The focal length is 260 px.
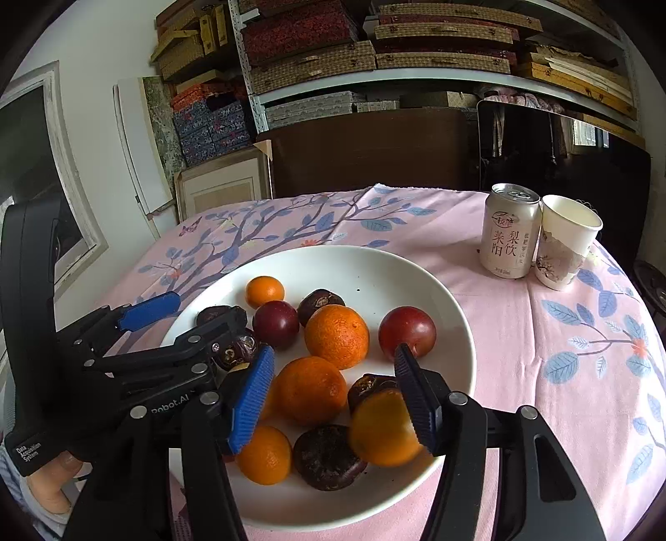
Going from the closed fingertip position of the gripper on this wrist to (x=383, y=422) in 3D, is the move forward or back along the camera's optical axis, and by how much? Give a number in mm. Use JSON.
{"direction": "back", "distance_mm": 27}

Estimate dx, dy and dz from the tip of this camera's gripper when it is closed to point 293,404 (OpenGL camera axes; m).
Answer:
(-0.024, -0.032, -0.004)

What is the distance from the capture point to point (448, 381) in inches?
5.68

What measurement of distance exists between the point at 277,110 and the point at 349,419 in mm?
1202

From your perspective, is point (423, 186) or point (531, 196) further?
point (423, 186)

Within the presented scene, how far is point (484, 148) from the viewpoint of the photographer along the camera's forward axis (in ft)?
2.286

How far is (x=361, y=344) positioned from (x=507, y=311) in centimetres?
14.7

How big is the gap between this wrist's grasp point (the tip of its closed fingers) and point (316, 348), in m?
0.040

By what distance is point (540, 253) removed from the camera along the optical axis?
204 mm

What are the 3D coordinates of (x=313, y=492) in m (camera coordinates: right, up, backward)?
(-0.012, -0.120, -0.111)

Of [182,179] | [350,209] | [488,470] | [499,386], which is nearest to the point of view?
[488,470]

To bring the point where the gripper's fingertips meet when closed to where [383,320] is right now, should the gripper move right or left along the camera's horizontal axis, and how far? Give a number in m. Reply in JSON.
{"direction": "right", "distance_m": 0.033}

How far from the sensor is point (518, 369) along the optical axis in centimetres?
15.3

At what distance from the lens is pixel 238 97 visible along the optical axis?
3.321 ft

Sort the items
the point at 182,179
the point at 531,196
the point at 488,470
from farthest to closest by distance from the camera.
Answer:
the point at 182,179
the point at 531,196
the point at 488,470

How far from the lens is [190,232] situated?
1.626 feet

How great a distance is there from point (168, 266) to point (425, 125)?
94.0 centimetres

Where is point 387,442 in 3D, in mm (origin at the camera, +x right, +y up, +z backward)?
(24, -71, -97)

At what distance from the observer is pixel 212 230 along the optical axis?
0.463 meters

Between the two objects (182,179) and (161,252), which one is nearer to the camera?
(161,252)

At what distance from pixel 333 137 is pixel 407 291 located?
0.927 m

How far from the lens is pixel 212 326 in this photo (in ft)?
0.431

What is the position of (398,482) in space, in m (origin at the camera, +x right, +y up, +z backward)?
(0.032, -0.099, -0.097)

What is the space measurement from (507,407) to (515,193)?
19.9 centimetres

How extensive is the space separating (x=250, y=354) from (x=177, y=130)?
1592 millimetres

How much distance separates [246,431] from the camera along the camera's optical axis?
0.239 feet

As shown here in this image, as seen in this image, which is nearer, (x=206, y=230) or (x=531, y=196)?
(x=531, y=196)
